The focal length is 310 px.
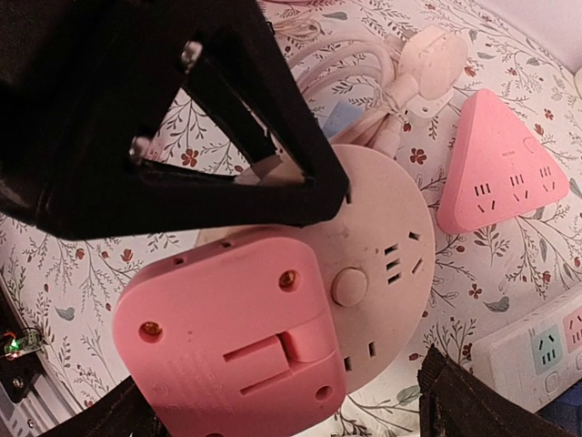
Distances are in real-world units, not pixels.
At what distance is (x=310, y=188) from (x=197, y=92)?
0.180 ft

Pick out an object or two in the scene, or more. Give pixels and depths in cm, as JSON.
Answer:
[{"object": "pale pink round plastic socket", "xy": [382, 273], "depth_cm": 11.4}, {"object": "pink triangular plastic outlet block", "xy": [505, 177], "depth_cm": 21.6}]

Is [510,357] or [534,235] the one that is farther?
[534,235]

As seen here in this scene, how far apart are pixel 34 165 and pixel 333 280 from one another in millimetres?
92

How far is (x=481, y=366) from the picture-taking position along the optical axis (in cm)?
18.8

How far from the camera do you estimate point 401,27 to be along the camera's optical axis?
316 millimetres

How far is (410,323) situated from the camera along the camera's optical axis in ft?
0.40

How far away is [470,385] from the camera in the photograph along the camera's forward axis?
65mm

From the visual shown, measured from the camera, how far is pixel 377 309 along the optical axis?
11.5 centimetres

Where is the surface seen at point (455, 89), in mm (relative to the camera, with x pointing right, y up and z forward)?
(176, 137, 285)

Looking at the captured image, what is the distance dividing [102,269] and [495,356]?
1.088 ft

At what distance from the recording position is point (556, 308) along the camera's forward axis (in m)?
0.19

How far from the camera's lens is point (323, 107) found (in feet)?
0.92

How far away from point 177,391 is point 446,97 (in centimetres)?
31.3

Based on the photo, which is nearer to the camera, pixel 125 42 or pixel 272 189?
pixel 125 42

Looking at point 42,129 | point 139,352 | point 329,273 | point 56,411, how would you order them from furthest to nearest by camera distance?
point 56,411
point 329,273
point 139,352
point 42,129

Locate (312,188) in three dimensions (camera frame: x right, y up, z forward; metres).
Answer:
(0.006, 0.008, 0.089)

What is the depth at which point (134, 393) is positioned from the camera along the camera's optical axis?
0.07 m
